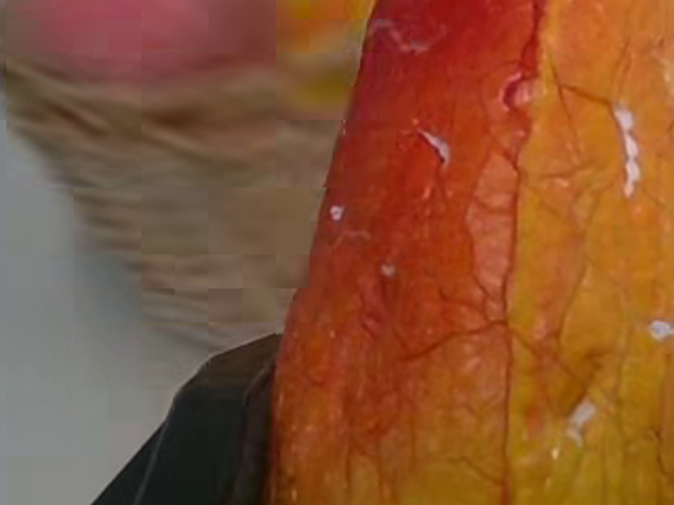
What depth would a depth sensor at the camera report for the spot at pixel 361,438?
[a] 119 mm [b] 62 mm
b
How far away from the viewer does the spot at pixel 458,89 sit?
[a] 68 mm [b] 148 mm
a
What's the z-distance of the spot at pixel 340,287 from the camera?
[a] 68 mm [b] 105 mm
a
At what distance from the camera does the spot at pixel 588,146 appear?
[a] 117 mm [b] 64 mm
b
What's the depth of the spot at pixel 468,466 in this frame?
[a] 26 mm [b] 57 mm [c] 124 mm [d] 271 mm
b
